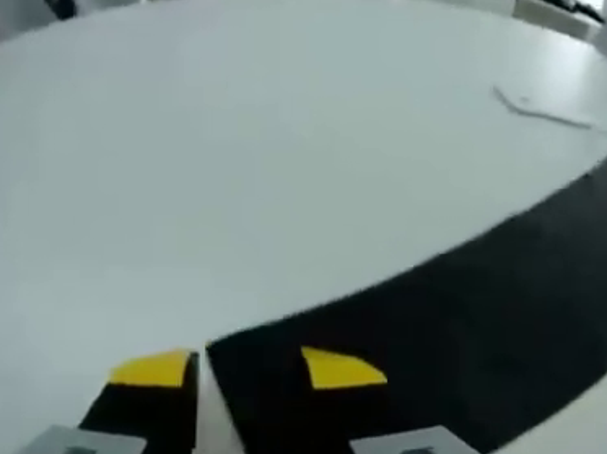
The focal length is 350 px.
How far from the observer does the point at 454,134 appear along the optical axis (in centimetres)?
25.4

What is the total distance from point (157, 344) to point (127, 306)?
0.03 meters

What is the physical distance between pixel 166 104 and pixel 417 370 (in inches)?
11.05

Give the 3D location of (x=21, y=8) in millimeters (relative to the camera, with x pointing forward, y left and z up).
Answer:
(1431, 1892, 1529)

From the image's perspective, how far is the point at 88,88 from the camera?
1.041 ft

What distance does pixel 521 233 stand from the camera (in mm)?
183

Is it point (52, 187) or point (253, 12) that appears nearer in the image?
point (52, 187)

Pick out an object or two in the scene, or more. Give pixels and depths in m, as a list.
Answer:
- dark sleeve (475, 327): 0.142 m

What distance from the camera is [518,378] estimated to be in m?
0.12

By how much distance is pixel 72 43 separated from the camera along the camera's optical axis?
482 mm

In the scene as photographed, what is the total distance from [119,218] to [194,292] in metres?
0.07

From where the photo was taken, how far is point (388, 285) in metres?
0.16

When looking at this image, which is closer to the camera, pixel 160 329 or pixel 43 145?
pixel 160 329

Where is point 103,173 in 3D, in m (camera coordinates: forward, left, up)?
(0.212, 0.140, 0.037)

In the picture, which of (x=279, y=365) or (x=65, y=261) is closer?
(x=279, y=365)

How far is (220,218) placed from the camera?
0.19 metres

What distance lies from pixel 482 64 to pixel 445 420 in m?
0.43

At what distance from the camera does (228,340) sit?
0.14 metres
